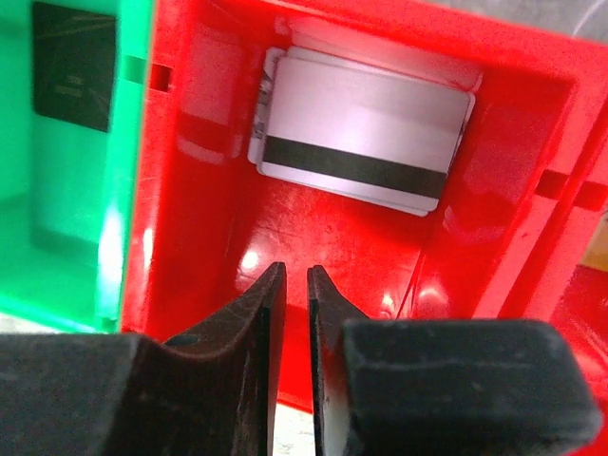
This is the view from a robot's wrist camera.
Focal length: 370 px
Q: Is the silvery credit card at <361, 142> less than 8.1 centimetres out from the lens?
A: No.
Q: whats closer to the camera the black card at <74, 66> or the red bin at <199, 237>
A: red bin
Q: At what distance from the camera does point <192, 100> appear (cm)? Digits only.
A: 11.7
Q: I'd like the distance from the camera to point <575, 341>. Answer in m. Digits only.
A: 0.189
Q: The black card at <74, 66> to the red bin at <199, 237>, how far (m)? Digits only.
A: 0.114
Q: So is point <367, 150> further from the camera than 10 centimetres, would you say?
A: Yes.
